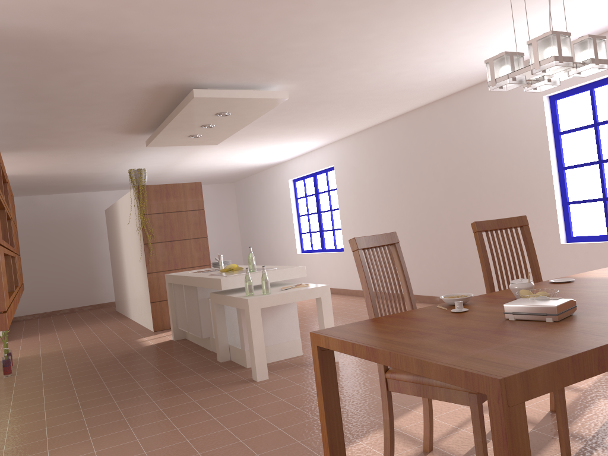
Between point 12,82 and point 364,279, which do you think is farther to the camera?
point 12,82

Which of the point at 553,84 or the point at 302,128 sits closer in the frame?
the point at 553,84

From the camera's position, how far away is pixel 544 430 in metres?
2.59

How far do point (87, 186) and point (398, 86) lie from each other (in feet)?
23.7

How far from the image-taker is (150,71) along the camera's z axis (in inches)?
162

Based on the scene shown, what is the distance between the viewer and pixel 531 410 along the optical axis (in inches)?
113

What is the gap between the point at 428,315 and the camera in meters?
2.01

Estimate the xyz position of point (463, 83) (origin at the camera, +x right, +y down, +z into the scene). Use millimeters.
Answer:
(1713, -1554, 5659)

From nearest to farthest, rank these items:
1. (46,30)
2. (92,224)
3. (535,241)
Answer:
(46,30), (535,241), (92,224)

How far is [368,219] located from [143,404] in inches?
188

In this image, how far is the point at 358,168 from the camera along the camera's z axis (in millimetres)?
7985

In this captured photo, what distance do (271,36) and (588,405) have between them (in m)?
3.02

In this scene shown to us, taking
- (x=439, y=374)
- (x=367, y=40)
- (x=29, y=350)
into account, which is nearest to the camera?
(x=439, y=374)

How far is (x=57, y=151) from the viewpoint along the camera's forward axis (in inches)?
263

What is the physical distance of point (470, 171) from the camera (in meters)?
5.99

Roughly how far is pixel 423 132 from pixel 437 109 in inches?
14.8

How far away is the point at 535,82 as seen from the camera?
2.11m

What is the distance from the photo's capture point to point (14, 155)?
21.8 feet

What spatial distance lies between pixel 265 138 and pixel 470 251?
3.24 m

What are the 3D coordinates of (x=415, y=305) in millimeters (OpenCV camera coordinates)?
(527, 367, 2495)

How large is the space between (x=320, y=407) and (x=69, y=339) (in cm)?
641

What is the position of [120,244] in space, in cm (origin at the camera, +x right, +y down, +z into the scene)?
(-316, 29, 907)

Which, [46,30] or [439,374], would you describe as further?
[46,30]
